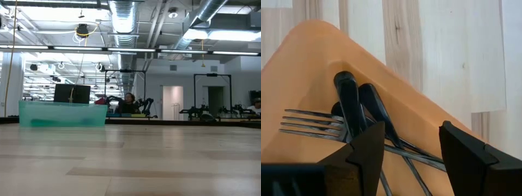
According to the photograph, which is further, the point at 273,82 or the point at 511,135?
the point at 511,135

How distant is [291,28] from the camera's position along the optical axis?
174mm

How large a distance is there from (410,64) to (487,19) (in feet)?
0.33

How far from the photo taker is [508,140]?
0.644ft

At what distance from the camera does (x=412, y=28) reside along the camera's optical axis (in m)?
0.18

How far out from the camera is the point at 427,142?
0.613 ft

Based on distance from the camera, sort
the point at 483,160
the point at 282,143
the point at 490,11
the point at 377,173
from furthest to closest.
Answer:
the point at 490,11, the point at 282,143, the point at 377,173, the point at 483,160

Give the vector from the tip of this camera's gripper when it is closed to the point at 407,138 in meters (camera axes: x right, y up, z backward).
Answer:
(0.004, -0.023, -0.076)

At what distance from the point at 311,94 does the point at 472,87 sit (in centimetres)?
16.8

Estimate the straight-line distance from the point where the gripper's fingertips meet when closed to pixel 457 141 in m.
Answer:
0.04

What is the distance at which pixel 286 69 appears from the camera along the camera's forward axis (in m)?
0.17

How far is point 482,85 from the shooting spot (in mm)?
193

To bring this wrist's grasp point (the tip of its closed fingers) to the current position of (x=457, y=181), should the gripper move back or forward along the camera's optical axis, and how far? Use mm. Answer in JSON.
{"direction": "back", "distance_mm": 31}

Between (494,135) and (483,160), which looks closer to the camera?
(483,160)

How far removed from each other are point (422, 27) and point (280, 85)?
0.15 m

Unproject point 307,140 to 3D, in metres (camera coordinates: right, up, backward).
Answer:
(-0.082, -0.042, -0.174)

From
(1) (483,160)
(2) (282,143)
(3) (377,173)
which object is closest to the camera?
(1) (483,160)

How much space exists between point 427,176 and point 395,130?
6.0cm

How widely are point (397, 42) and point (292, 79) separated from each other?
0.11 meters

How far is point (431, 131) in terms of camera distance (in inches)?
7.37

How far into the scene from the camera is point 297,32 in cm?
17.4

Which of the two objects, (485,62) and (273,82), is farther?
(485,62)

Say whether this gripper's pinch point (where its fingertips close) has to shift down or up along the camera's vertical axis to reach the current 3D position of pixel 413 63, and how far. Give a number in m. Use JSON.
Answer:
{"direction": "up", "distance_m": 0.055}

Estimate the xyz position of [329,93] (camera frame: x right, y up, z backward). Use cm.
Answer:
(-6.2, 0.5, -17.6)

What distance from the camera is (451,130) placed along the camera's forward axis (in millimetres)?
87

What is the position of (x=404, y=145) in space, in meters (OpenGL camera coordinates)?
(0.013, -0.049, -0.181)

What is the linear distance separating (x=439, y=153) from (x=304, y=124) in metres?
0.14
